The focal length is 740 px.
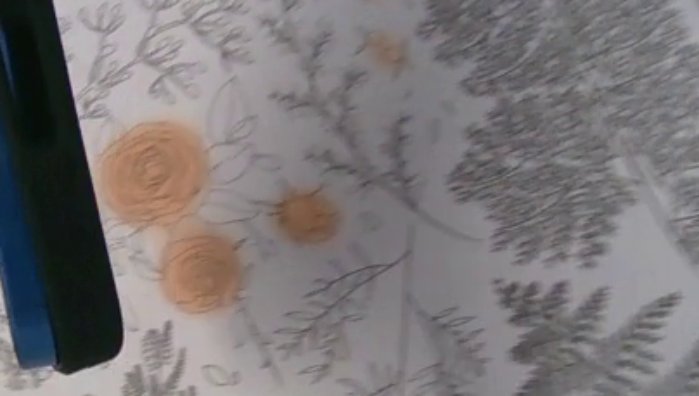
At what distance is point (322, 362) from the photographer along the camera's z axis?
0.756 ft

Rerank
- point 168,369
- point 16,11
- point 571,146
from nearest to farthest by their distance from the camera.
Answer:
point 16,11 → point 168,369 → point 571,146

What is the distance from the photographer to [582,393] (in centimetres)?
22.8

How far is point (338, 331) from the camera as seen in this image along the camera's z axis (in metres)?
0.23

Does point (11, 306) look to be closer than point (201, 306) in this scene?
Yes

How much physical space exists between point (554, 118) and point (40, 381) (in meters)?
0.19

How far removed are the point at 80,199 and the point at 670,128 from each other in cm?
20.6

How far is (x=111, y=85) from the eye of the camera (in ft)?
0.88

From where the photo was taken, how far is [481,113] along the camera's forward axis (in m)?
0.26

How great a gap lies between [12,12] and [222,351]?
0.14 meters

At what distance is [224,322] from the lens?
23.5cm

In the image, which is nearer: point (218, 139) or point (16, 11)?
point (16, 11)

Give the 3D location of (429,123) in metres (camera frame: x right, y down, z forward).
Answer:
(0.026, -0.025, 0.261)

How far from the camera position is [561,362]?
0.759 feet

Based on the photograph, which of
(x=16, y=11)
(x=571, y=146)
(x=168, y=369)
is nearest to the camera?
(x=16, y=11)

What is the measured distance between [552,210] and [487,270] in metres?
0.03

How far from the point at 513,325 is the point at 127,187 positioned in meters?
0.14

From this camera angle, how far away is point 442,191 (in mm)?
252

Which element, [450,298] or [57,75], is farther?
[450,298]

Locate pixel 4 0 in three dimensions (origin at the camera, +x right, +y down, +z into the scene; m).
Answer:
(-0.052, -0.030, 0.108)

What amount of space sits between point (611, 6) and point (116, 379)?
212 millimetres

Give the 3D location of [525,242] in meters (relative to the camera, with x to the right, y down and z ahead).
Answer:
(0.055, 0.015, 0.245)

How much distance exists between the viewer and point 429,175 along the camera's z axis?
9.99 inches
